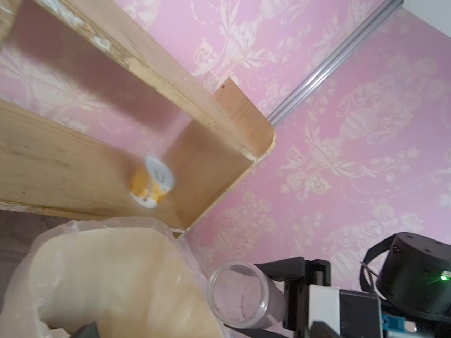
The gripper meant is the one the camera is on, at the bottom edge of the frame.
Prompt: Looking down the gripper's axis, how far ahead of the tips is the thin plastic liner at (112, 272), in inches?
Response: 8.2 inches.

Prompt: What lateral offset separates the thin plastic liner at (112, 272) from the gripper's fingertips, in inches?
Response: 5.3 inches left.

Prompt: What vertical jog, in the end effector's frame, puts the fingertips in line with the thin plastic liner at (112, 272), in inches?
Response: 6.4 inches down.

